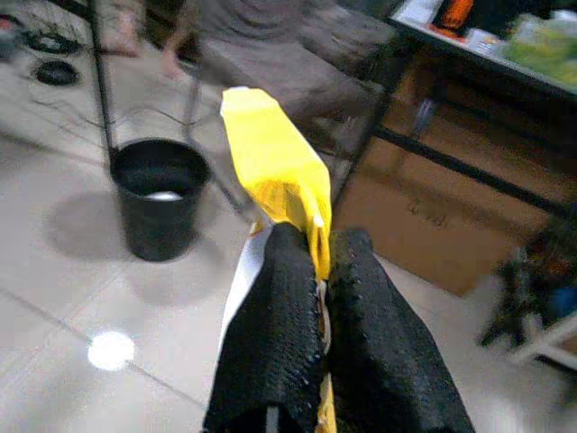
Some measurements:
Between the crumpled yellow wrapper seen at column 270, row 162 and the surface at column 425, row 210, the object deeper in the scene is the surface at column 425, row 210.
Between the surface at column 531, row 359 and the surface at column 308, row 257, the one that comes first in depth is the surface at column 308, row 257.
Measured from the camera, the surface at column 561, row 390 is 100.4 centimetres away.
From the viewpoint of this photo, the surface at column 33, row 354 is 76.1 centimetres away.
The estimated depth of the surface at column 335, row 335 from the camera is 6.7 centimetres.
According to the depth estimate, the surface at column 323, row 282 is 8.1 centimetres from the camera.
